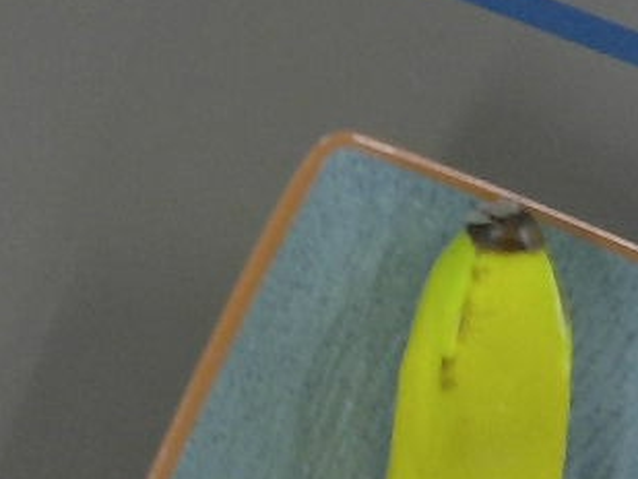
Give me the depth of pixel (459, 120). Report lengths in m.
0.285 m

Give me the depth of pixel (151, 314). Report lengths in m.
0.281 m

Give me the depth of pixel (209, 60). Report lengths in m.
0.279 m

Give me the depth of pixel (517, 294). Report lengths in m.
0.205 m

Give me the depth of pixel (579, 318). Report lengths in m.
0.233 m

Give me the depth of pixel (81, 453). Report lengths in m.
0.281 m

